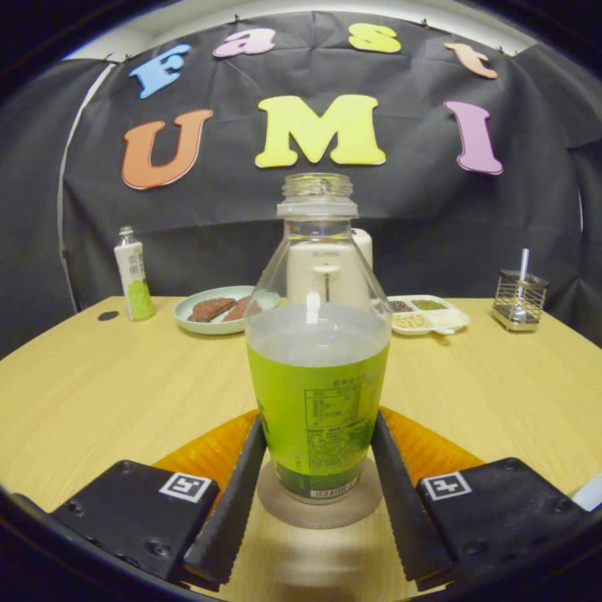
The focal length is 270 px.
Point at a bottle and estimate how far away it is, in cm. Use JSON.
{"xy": [318, 312], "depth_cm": 9.4}
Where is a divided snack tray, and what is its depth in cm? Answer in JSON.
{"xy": [423, 314], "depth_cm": 43.6}
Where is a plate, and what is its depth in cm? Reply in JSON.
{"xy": [215, 327], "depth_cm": 40.5}
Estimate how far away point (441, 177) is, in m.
0.58
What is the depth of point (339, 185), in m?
0.10
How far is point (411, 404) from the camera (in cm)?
25.0
